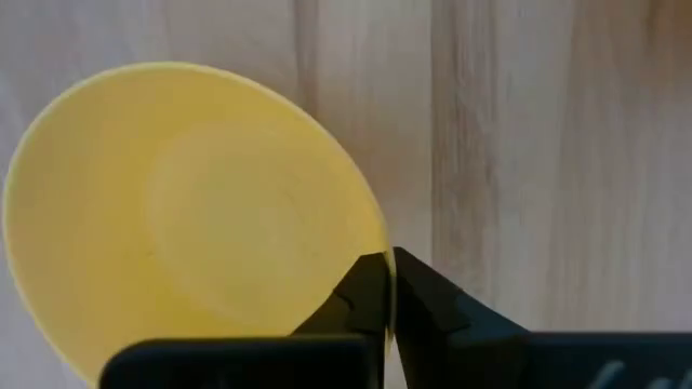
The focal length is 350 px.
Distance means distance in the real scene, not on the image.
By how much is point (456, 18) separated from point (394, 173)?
0.06m

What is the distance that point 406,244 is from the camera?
0.15 meters

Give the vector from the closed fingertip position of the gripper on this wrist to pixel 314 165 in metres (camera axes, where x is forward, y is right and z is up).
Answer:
(0.012, -0.022, 0.030)

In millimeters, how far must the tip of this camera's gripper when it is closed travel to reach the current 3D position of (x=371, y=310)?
43

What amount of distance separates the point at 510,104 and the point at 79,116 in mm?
140

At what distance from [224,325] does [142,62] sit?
0.348 ft

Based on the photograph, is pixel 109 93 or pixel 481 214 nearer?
pixel 109 93

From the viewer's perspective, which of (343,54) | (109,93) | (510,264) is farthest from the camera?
(510,264)

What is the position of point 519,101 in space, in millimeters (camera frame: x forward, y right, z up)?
(126, 62, 35)

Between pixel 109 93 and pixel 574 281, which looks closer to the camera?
pixel 109 93

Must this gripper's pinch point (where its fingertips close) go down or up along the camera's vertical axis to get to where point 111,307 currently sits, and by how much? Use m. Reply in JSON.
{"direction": "down", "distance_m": 0.019}

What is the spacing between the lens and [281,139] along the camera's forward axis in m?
0.12

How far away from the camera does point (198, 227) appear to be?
13.5 cm

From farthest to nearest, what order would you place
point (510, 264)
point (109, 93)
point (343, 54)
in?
1. point (510, 264)
2. point (343, 54)
3. point (109, 93)

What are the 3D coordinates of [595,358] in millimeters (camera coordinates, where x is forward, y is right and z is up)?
(35, 25, -16)

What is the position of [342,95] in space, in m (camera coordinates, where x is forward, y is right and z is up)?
(0.129, -0.002, 0.038)

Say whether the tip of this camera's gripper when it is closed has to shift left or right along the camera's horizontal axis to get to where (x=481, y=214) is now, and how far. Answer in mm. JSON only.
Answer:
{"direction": "right", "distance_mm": 43}

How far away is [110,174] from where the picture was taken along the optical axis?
118 millimetres

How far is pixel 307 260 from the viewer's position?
0.14 m

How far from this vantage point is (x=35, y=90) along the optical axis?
0.447ft

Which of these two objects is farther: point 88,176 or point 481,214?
point 481,214

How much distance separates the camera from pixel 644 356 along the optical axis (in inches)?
1.38

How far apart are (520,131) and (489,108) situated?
0.049 feet

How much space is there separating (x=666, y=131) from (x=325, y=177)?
0.409ft

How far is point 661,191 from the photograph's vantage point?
133 millimetres

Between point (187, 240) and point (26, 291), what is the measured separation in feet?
0.16

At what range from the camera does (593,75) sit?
12.1 centimetres
